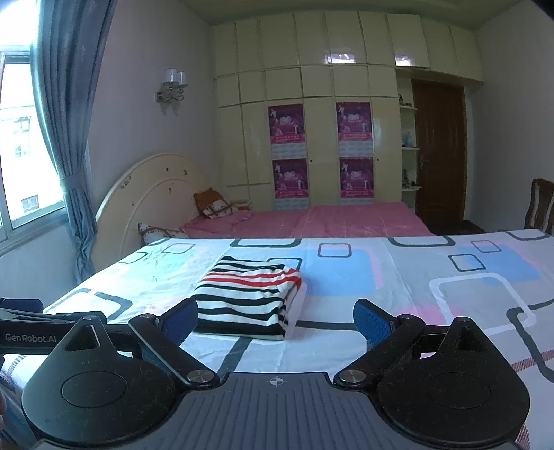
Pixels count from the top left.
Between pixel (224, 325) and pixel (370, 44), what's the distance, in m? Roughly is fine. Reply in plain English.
Between pixel (224, 325) and pixel (370, 44), the distance is 2.98 m.
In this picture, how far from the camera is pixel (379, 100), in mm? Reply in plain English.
Measured from the camera, pixel (379, 100) is 2292 mm away.
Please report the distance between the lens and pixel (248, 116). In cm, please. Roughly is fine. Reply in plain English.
The estimated depth of pixel (248, 116) from the camera is 260 cm.
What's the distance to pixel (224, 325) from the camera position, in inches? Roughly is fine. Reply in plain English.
The z-distance from the camera to pixel (224, 325) is 19 in.
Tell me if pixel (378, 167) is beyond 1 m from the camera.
Yes.
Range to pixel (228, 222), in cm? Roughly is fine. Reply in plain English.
Pixel (228, 222) lies at roughly 209 cm from the camera.
